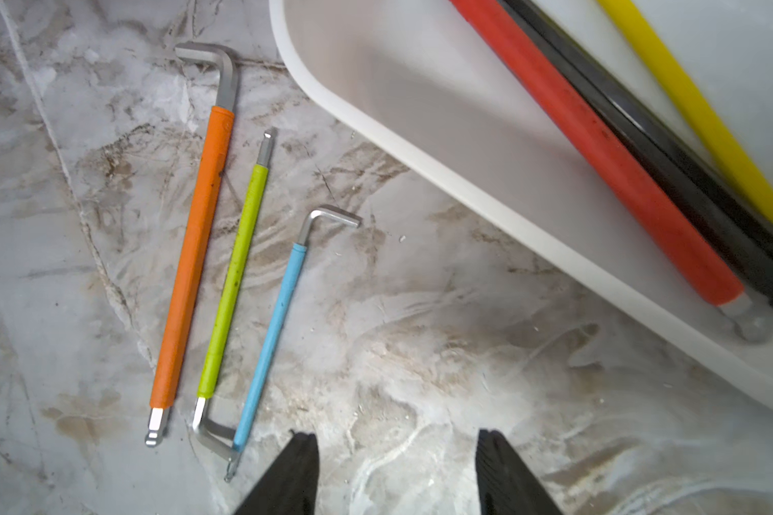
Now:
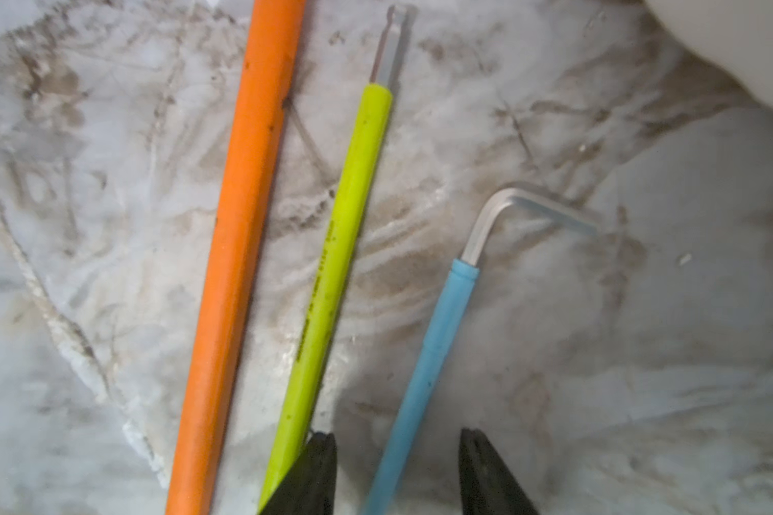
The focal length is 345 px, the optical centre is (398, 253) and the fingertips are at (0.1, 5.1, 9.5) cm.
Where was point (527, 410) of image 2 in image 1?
[335, 320]
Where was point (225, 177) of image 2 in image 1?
[191, 210]
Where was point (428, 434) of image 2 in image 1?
[287, 337]
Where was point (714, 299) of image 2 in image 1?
[417, 257]
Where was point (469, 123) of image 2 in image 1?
[303, 179]
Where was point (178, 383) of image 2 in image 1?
[165, 317]
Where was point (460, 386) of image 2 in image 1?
[303, 309]
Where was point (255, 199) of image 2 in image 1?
[204, 220]
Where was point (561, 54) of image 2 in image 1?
[342, 146]
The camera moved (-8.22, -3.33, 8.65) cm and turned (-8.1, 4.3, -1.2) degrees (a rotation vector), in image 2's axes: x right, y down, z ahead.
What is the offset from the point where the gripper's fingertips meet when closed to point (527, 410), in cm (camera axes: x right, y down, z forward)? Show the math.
Same point in image 1: (335, 320)
Lens distortion: small
With the camera's turn undone = (335, 320) rotated by (8.1, -4.3, 1.2) degrees = (308, 269)
Disparity in x = 308 − 527 = -219 px
Pixels from centre = 308 − 398 = -90 px
Depth = (focal length × move right − pixels from centre × move ahead) / disparity = (345 × (-8.22) − (-90) × 8.65) / (-219) = (-2835.9 − (-778.5)) / (-219) = -2057.4 / (-219) = 9.4 cm
Right of the camera ≈ 3.5 cm
Down from the camera ≈ 4.0 cm
From the fingertips = (right, down, depth) − fingertips = (3.5, 4.0, 9.4) − (0.1, 5.1, 9.5) = (3.4, -1.1, -0.1) cm
Between the fingers? maybe
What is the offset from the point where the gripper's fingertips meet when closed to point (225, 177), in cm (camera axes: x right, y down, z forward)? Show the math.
Same point in image 1: (191, 210)
Lens distortion: small
With the camera's turn undone = (191, 210) rotated by (8.1, -4.3, 1.2) degrees = (149, 151)
Disparity in x = 149 − 225 = -76 px
Pixels from centre = 149 − 398 = -249 px
Depth = (focal length × move right − pixels from centre × move ahead) / disparity = (345 × (-8.22) − (-249) × 8.65) / (-76) = (-2835.9 − (-2153.85)) / (-76) = -682.05 / (-76) = 9.0 cm
Right of the camera = (x − centre x) × depth / focal length = (225 − 398) × 9.0 / 345 = -4.5 cm
Down from the camera = (y − centre y) × depth / focal length = (177 − 253) × 9.0 / 345 = -2.0 cm
From the fingertips = (right, down, depth) − fingertips = (-4.5, -2.0, 9.0) − (0.1, 5.1, 9.5) = (-4.6, -7.1, -0.5) cm
Between the fingers? no
